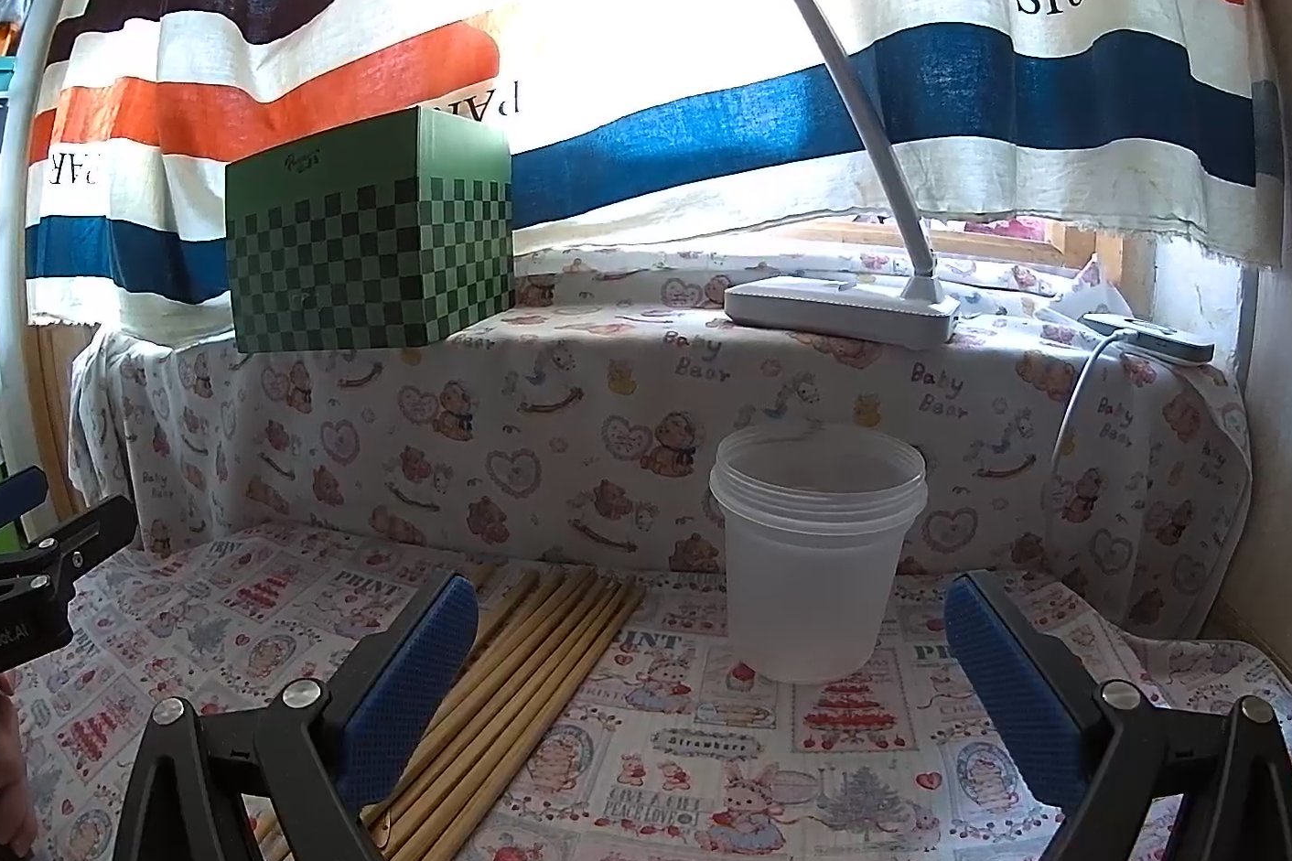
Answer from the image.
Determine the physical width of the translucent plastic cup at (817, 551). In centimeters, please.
7.7 centimeters
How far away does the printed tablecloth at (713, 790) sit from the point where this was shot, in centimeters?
18.1 centimeters
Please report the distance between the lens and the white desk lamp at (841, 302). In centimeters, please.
28.5 centimeters
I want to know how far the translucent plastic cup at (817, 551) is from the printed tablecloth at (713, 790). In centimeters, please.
10.5 centimeters
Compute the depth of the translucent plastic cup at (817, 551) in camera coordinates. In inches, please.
8.4 inches
